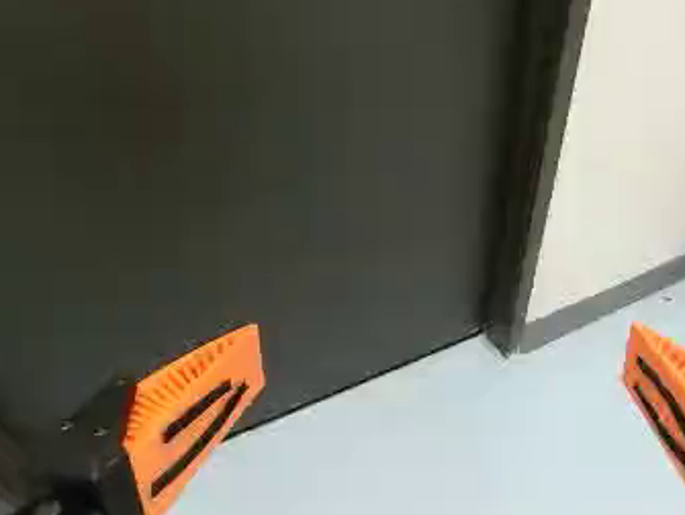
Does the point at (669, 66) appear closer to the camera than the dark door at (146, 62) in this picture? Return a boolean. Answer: False
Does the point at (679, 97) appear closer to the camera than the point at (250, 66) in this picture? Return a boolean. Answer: False
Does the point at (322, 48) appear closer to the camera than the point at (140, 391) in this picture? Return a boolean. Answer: False
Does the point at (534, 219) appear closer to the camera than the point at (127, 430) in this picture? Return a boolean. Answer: False
